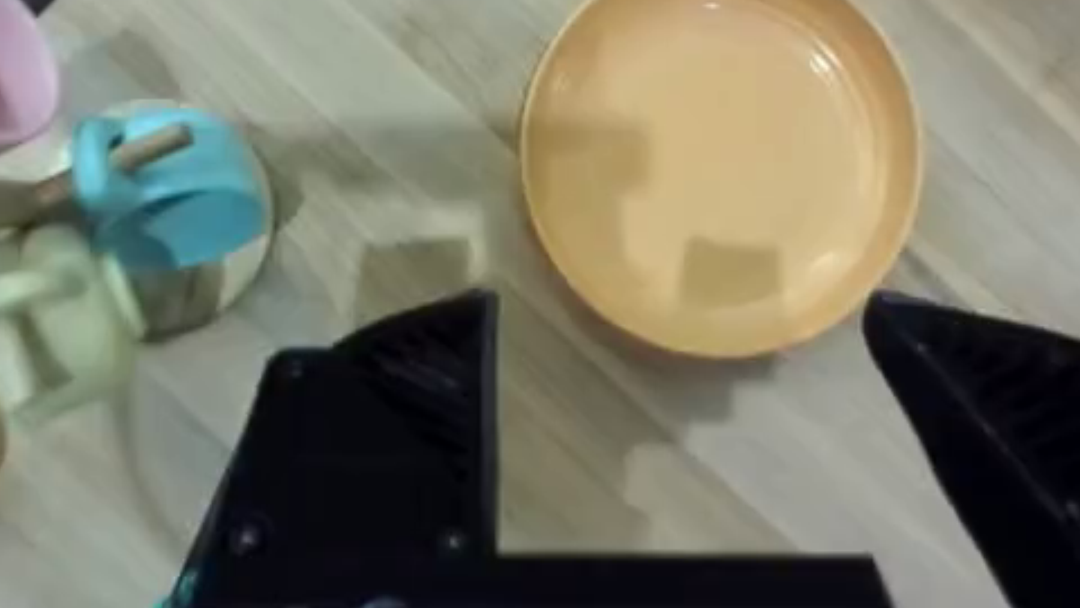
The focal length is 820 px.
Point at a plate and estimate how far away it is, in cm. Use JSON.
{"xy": [721, 161], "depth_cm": 37.8}
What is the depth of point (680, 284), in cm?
37.7
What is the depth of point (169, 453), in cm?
36.5
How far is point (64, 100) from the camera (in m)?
0.364
